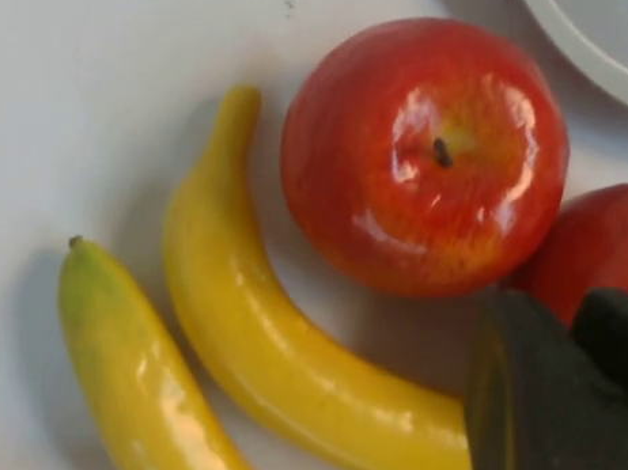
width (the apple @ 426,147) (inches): 3.1
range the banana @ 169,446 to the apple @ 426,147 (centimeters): 12.2
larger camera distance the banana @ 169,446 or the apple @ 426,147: banana
